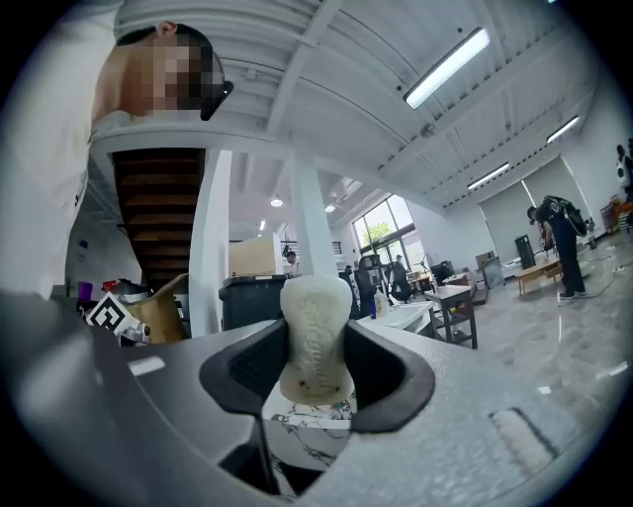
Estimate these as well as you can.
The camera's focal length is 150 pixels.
How far off is the soap located at (314, 343) from whoever took this picture (meters)? Just the number.
0.09
Report the depth value at the point at (318, 225). Measure in meters. Just the number.
1.19
Using depth, how far is the soap located at (314, 343) from the point at (443, 179) (meters)? Just the number.
4.03
Give the depth of the point at (330, 154) relative to the camera. Measure in meters. Just the number.
1.71
Which one is farther, camera-wise: the point at (443, 179) or the point at (289, 149)?
point at (443, 179)
what depth is the point at (417, 155) at
Measure in meters. Just the number.
1.73
What distance separates the point at (442, 149) from the camera (meters)? Just the number.
1.76
